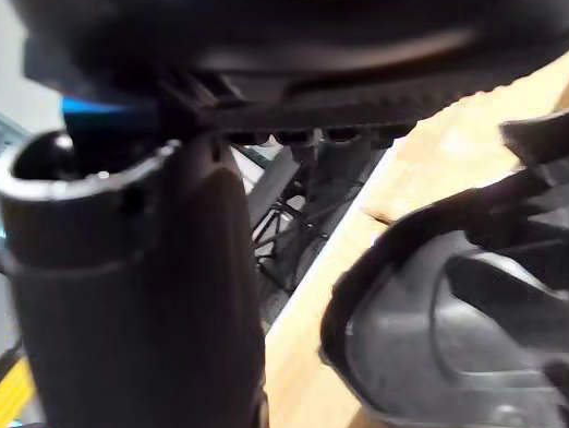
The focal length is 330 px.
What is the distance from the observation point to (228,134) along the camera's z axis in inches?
2.68

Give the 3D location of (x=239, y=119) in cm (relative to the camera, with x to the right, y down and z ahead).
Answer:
(-0.9, -1.8, 6.4)

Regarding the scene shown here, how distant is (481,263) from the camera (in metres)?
0.15

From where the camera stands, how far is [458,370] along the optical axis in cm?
13.7

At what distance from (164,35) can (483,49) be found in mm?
48

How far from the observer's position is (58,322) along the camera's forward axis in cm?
5.0

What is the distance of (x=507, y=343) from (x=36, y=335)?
15.2 centimetres

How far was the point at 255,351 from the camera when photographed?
0.08m

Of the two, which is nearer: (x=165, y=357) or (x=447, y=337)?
(x=165, y=357)

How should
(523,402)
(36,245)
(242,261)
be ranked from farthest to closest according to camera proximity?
(523,402)
(242,261)
(36,245)

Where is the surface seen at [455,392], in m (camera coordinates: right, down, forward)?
(0.069, 0.071, 0.134)

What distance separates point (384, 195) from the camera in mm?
267

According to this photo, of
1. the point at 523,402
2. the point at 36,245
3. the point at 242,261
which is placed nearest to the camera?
the point at 36,245

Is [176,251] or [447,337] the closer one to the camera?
[176,251]

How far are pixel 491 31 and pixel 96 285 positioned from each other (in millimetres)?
69

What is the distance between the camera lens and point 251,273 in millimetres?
74

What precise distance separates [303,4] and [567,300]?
144 mm

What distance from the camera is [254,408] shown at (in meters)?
0.08

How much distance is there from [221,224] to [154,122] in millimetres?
21

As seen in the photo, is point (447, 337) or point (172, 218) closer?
point (172, 218)

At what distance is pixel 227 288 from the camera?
64mm

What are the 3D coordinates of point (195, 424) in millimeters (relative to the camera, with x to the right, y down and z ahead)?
(-16, 39, 63)
